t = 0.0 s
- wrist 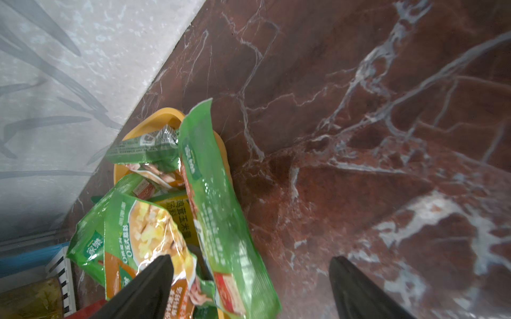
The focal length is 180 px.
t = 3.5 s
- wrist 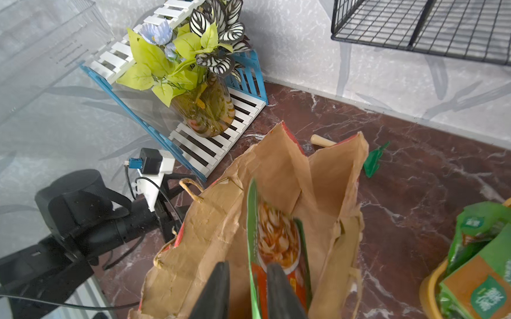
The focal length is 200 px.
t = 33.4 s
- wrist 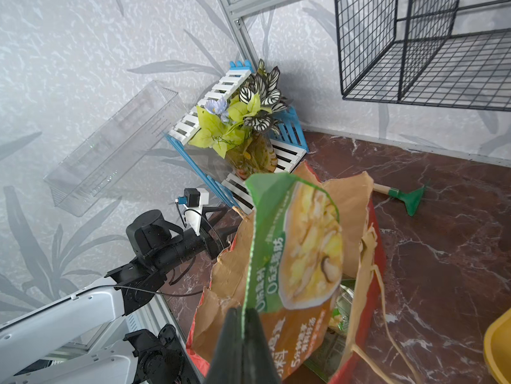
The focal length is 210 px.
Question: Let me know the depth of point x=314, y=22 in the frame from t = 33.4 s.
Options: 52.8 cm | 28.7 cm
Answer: 52.8 cm

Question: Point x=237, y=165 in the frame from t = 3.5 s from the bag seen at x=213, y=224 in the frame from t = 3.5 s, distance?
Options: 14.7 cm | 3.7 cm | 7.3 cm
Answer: 7.3 cm

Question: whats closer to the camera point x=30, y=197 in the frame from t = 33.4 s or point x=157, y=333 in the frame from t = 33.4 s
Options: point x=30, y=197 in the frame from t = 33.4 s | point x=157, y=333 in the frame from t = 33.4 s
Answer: point x=30, y=197 in the frame from t = 33.4 s

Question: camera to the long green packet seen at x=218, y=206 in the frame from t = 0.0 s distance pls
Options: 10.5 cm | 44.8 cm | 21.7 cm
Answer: 10.5 cm

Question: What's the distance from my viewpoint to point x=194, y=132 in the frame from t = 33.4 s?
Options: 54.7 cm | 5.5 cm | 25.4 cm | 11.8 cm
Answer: 54.7 cm

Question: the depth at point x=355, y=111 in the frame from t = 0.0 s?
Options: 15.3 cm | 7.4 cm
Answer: 15.3 cm

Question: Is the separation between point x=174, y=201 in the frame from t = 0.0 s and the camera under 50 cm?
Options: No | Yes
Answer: Yes

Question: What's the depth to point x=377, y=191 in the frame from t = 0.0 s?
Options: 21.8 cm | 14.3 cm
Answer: 14.3 cm

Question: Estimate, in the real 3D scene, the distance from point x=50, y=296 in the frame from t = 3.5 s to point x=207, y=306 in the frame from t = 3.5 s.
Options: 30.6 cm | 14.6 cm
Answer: 30.6 cm

